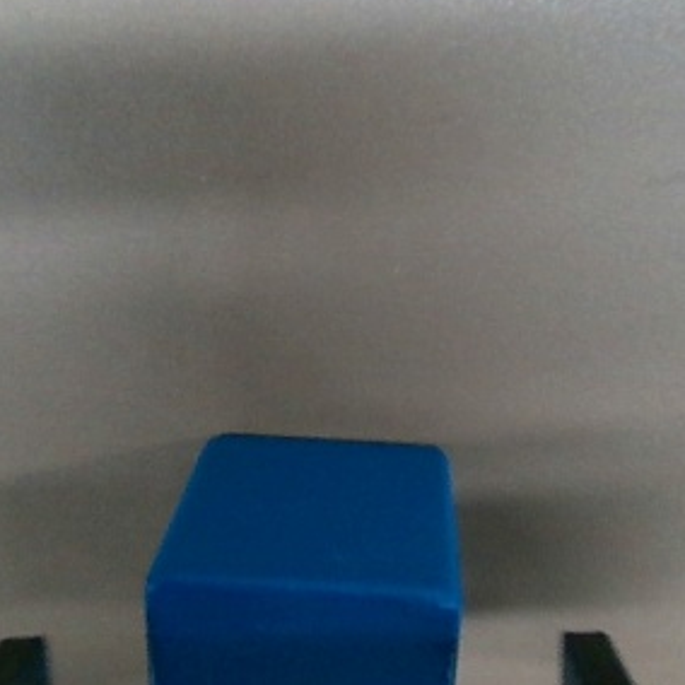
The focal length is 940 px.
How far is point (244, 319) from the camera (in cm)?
18.2
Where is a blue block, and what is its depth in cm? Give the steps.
Location: (305, 589)
Endpoints: (148, 622), (456, 642)
Apparent span = √((456 − 148)² + (642 − 622)²) = 309 px
True span ≈ 5.0 cm
Distance from the camera = focal length × true span ÷ apparent span = 940 × 5.0 ÷ 309 = 15.2 cm
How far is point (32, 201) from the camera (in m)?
0.17
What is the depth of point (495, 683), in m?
0.21
